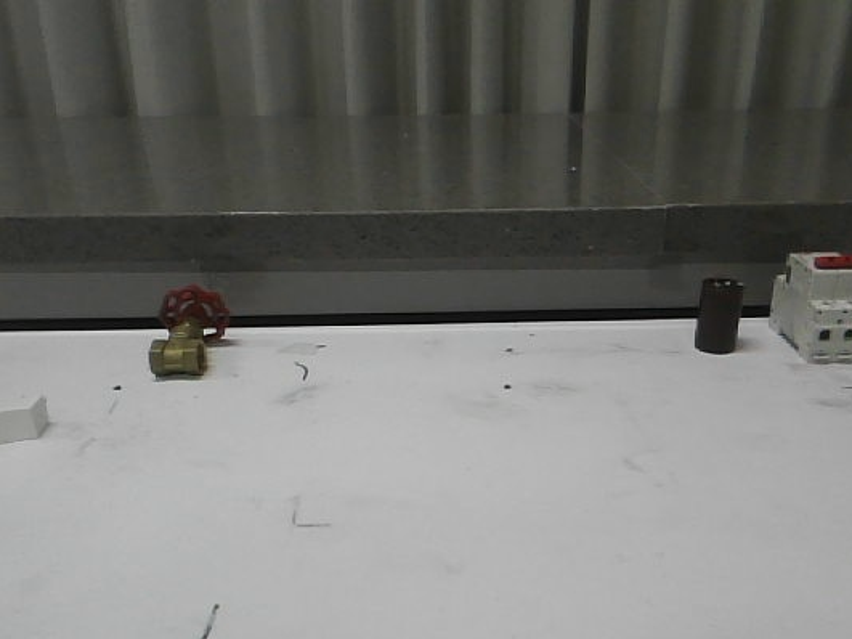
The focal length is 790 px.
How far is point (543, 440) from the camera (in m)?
0.480
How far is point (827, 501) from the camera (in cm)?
41.7
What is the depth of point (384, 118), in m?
1.240
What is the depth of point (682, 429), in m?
0.489
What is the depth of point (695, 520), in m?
0.403
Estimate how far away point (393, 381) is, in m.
0.563
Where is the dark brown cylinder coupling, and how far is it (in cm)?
(718, 318), 57.8 cm
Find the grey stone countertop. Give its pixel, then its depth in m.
(26, 191), 1.282 m
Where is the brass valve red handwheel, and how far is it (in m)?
(196, 318), 0.602 m
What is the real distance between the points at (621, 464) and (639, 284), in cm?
24.7
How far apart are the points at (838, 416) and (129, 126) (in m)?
1.189
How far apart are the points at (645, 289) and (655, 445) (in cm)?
22.3
